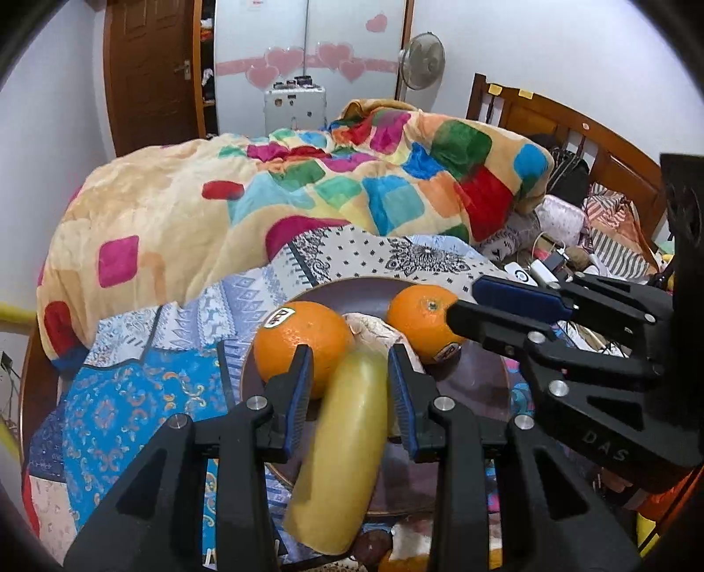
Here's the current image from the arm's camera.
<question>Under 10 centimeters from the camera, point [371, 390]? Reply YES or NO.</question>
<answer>NO.</answer>
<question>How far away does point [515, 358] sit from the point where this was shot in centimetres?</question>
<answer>About 9.3 centimeters.</answer>
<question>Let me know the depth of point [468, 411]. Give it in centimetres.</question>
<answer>About 7.1 centimeters.</answer>
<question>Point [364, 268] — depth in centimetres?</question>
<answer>About 33.5 centimeters.</answer>
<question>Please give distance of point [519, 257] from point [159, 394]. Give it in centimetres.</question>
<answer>About 79.7 centimeters.</answer>
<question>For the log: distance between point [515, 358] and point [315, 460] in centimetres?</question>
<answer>About 10.1 centimeters.</answer>
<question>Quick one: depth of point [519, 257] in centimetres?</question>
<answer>About 64.2 centimeters.</answer>
